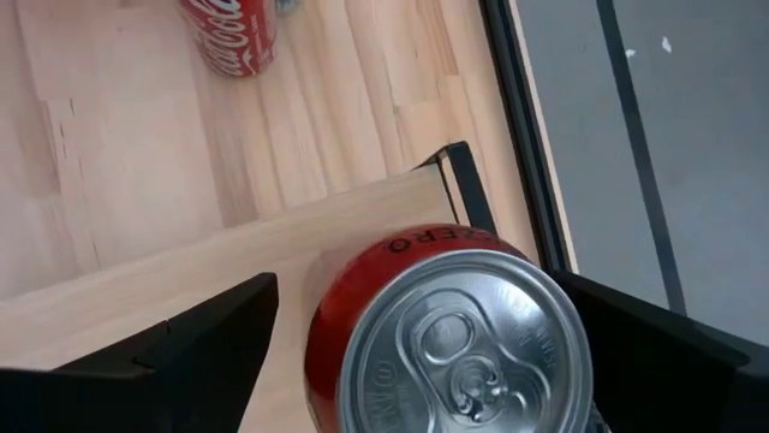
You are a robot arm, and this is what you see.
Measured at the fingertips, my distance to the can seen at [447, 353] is 1.2 inches.
